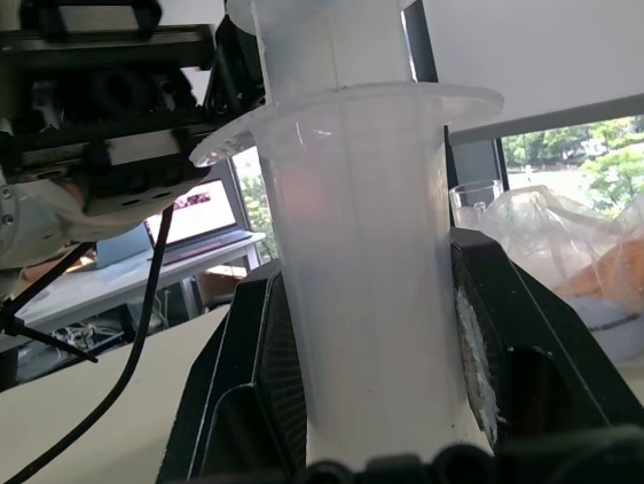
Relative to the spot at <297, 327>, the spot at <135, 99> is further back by 4 centimeters.
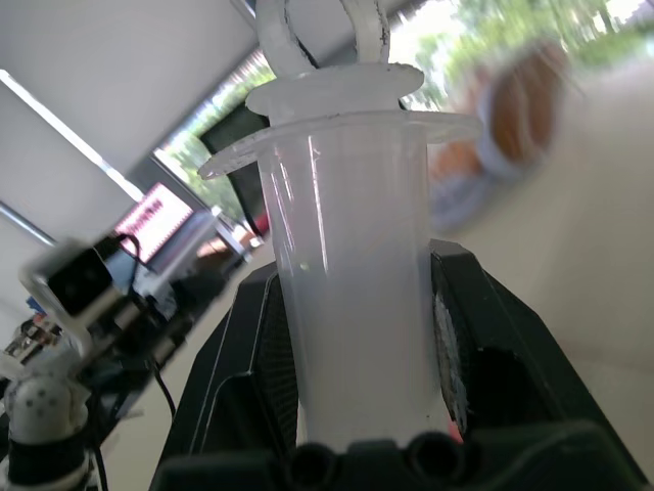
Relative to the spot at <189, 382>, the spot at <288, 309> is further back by 2 centimeters.
